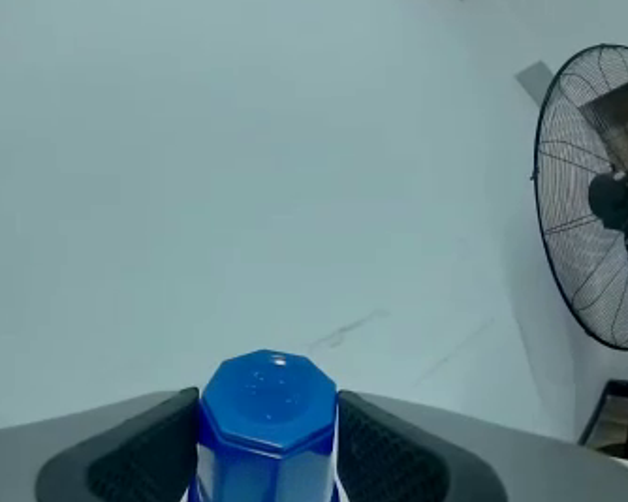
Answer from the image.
Prompt: Does the camera see pixel 247,164 from a shorter distance than pixel 175,360? (Y/N)
Response: N

Prompt: Does the camera see pixel 484,333 from a shorter distance than pixel 298,160? (Y/N)
Response: N

Prompt: Does the camera see pixel 397,29 from a shorter distance than pixel 422,286? (Y/N)
Response: N

Prompt: How far off is pixel 141,365 from whoever took this picture (metres)? Round it.
Response: 0.32 metres

Prompt: dist pixel 175,360 to pixel 422,286 (metres)? Round it.
Response: 0.46 metres

